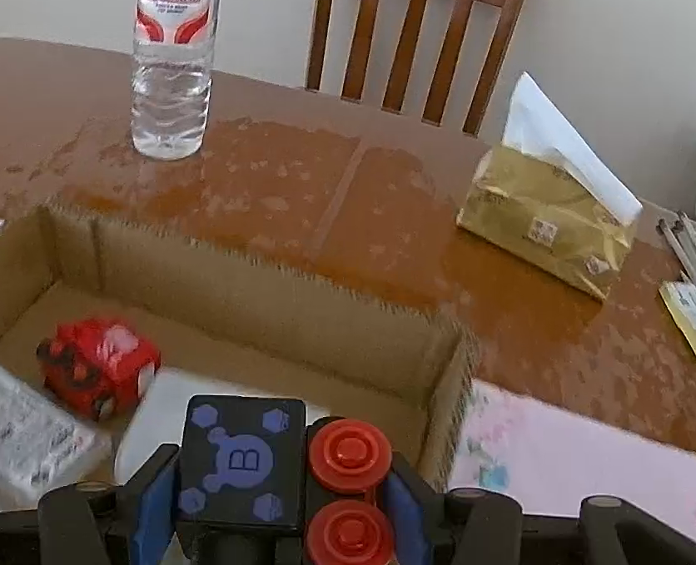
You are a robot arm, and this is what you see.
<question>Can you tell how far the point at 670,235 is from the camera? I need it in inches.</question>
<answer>21 in</answer>
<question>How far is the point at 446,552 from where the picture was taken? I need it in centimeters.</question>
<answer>9 cm</answer>
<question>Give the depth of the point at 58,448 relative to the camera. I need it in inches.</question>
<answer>10 in</answer>
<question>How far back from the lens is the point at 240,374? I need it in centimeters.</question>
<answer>33 cm</answer>
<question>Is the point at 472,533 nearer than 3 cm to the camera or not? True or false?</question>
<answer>False</answer>
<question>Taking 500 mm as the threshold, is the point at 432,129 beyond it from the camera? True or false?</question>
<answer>True</answer>
